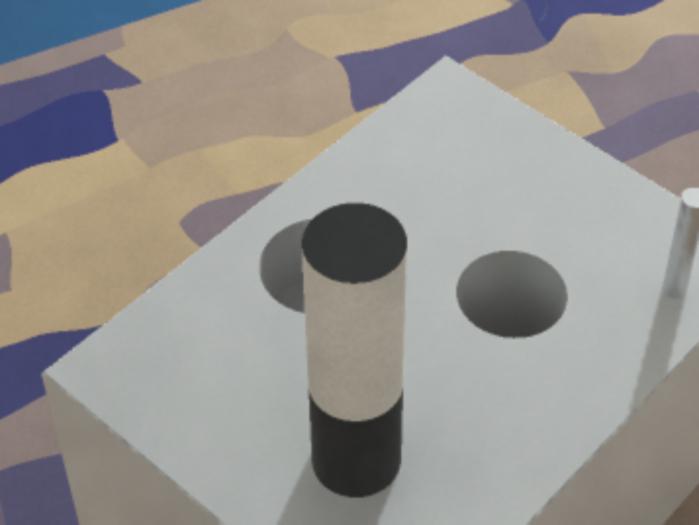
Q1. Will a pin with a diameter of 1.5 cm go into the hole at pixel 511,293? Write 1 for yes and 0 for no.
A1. 1

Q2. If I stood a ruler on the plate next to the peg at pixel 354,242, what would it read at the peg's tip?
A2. Approx. 6.1 cm.

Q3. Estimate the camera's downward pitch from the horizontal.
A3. Approx. 51 degrees.

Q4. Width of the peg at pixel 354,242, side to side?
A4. Approx. 1.6 cm.

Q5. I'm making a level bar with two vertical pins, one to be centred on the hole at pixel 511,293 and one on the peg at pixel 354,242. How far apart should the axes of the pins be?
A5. Approx. 4.9 cm.

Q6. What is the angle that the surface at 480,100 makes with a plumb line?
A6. Approx. 90 degrees.

